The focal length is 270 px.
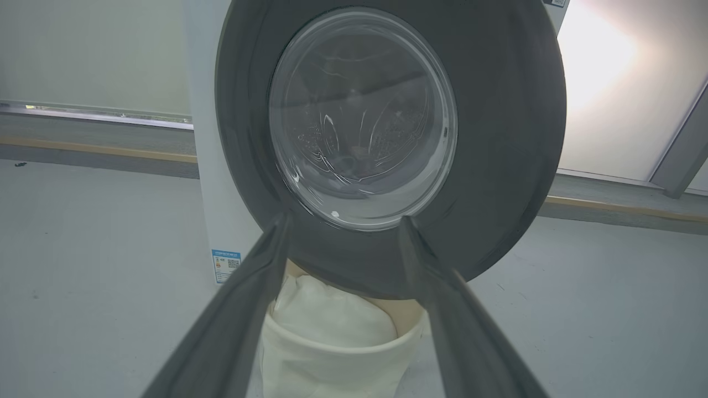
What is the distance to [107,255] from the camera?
2.639 ft

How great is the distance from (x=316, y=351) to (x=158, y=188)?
1163mm

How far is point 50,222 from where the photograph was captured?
91.1 cm

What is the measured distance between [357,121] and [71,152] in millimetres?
1617

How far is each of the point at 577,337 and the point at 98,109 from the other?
2093mm

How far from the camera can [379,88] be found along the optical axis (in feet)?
1.594

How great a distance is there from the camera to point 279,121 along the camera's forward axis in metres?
0.504

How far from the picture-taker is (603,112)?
138.8 cm

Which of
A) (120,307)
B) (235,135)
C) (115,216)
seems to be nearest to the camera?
(235,135)

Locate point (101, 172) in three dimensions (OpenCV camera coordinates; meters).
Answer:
(-1.214, -0.096, 1.290)

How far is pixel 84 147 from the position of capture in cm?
129.8

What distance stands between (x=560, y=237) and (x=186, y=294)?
1.388 meters

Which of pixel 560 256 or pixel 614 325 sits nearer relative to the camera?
pixel 614 325

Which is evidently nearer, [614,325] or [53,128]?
[614,325]

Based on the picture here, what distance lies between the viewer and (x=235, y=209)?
0.587 meters

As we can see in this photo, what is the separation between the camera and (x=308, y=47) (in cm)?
44.3

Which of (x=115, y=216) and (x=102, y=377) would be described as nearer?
(x=102, y=377)

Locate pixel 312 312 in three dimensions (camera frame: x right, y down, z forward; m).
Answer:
(-0.082, 0.261, 0.589)

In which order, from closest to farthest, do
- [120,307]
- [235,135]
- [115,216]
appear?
[235,135] → [120,307] → [115,216]

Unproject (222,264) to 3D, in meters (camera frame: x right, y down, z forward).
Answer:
(-0.314, 0.179, 0.667)

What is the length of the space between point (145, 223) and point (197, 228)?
0.635 feet

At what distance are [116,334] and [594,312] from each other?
1.263m

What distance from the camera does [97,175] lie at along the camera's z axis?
125.6 centimetres
